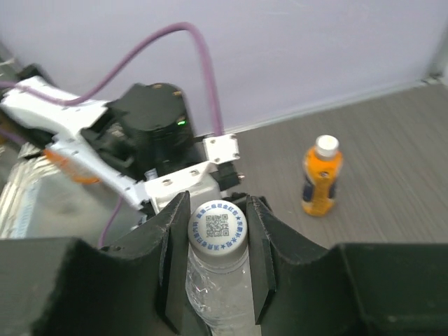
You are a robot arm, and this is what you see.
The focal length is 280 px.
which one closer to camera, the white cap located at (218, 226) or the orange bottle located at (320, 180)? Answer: the white cap
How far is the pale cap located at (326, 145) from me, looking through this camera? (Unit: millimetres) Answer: 418 mm
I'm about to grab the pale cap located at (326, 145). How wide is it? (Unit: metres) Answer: 0.035 m
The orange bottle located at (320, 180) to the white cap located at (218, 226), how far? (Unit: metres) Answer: 0.375 m
